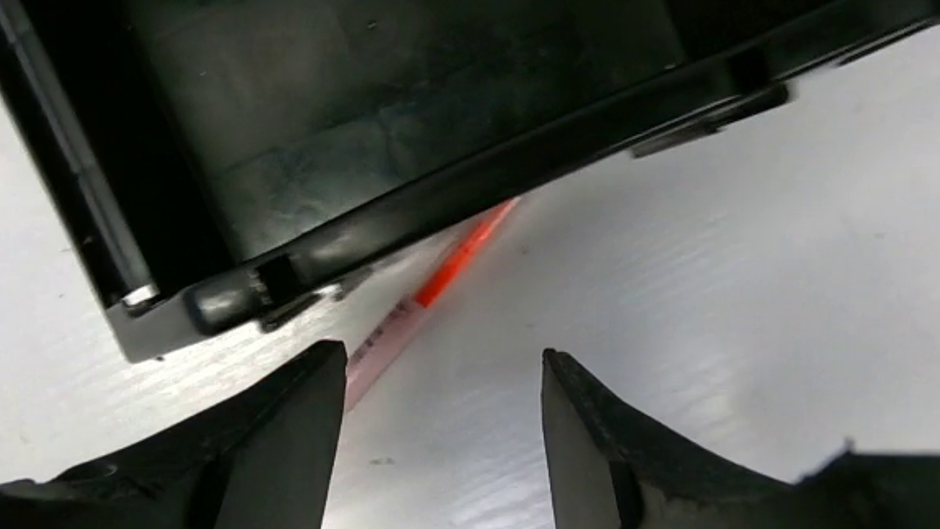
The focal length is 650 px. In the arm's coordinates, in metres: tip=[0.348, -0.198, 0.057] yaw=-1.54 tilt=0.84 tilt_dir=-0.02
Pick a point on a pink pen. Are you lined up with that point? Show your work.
Pink pen: pixel (402, 325)
Spot straight below the gripper: (437, 340)
Gap right in the picture ≈ -0.011 m
Gap up in the picture ≈ 0.004 m
Picture right, in the arm's axes = (cos(yaw), sin(yaw)) = (cos(-1.54), sin(-1.54)) = (0.031, -1.000)
Picture up, in the arm's axes = (-sin(yaw), cos(yaw)) = (1.000, 0.031)
Move = gap right * picture right + gap up * picture up = -0.011 * (0.031, -1.000) + 0.004 * (1.000, 0.031) = (0.004, 0.011) m
Goal = tip + move = (0.348, -0.198) + (0.004, 0.011) = (0.352, -0.187) m
Distance to move = sqrt(0.004^2 + 0.011^2) = 0.012 m
Lined up (within 0.02 m)? 0.012 < 0.02, so yes
